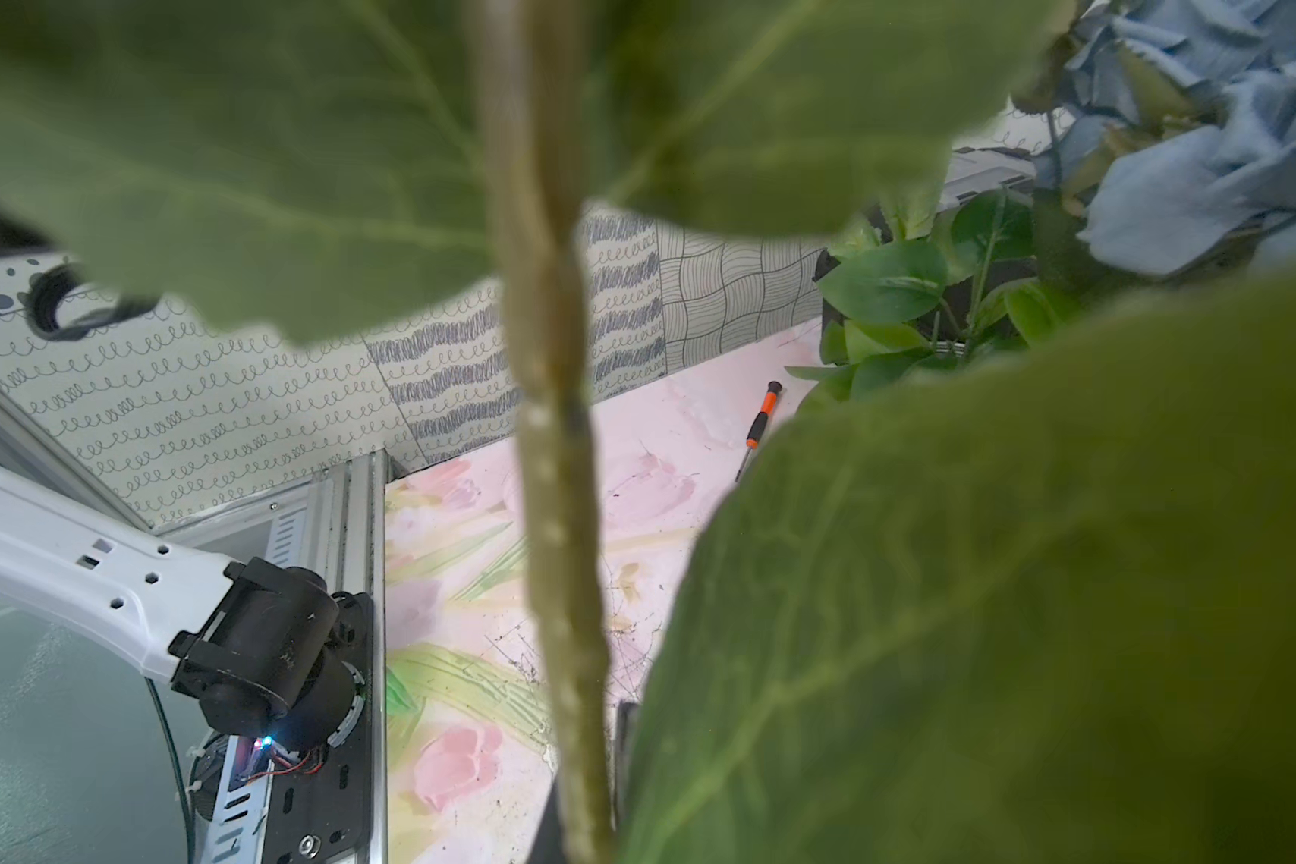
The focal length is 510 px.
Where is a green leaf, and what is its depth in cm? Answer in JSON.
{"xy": [887, 286], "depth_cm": 25.0}
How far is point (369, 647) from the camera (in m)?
0.451
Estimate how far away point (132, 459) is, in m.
0.562
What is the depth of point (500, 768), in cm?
37.0
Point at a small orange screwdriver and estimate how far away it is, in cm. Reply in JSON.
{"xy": [775, 387], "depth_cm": 58.2}
